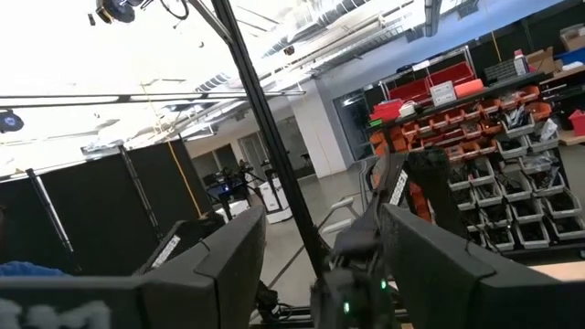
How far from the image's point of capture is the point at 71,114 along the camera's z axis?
3.921 meters

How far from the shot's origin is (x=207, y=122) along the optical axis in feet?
17.196

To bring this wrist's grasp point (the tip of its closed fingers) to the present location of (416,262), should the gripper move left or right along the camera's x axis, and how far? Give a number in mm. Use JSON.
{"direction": "right", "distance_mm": 23}

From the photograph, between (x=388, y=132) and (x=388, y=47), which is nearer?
(x=388, y=132)

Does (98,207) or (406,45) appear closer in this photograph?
(98,207)

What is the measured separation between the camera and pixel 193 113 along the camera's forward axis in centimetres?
509.3

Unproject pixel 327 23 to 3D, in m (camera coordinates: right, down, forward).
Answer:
(0.470, -1.966, 4.031)

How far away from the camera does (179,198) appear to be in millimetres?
2509

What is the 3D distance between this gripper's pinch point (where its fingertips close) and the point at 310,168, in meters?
5.660

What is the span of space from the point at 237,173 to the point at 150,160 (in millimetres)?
2461

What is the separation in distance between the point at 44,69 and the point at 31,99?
0.430 meters

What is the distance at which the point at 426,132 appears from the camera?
223.8cm

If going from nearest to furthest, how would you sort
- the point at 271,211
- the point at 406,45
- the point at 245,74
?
the point at 245,74
the point at 406,45
the point at 271,211

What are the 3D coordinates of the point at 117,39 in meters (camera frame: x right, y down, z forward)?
(-1.874, -1.347, 3.105)

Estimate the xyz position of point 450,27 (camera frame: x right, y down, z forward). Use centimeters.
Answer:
(244.5, -215.9, 455.1)

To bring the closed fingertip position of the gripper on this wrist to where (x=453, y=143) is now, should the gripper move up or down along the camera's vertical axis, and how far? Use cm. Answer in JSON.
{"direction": "up", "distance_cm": 18.9}

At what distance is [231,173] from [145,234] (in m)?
2.622

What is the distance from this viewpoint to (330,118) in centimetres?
559.1

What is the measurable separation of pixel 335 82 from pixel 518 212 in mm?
4012

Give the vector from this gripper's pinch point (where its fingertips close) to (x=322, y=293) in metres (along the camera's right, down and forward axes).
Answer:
(0.032, 0.170, 0.325)

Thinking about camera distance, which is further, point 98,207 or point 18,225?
point 98,207

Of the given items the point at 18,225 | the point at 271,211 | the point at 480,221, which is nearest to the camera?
the point at 18,225

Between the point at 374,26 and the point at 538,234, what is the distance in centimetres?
380.9

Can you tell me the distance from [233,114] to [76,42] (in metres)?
2.618

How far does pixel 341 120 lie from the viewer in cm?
555.0

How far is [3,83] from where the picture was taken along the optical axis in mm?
3068

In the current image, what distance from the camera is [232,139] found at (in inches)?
209.64
